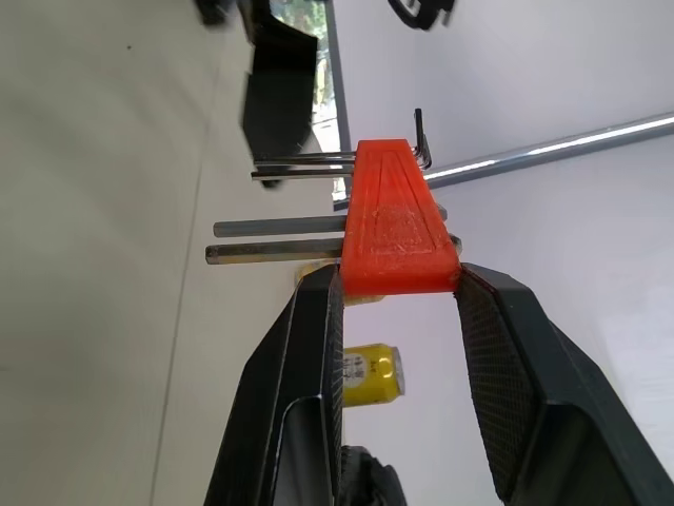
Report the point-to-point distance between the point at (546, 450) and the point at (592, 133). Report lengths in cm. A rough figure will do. 101
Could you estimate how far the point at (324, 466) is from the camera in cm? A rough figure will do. 6
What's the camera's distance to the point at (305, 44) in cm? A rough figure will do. 17
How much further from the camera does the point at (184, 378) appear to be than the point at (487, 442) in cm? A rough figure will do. 22
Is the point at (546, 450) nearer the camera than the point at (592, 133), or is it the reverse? point at (546, 450)
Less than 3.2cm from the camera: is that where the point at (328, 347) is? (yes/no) no
